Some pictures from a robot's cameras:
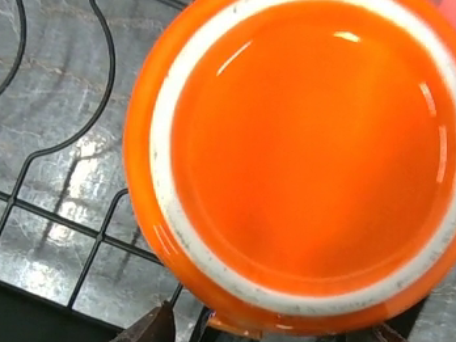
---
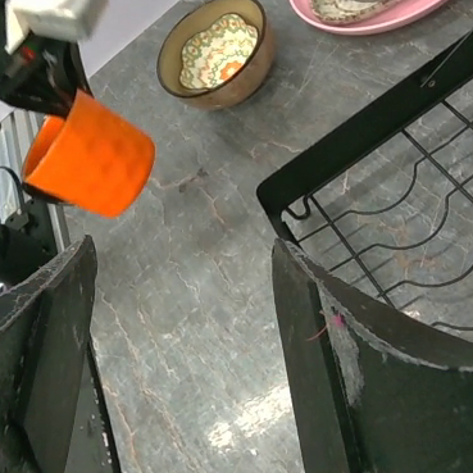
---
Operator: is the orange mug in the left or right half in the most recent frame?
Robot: left
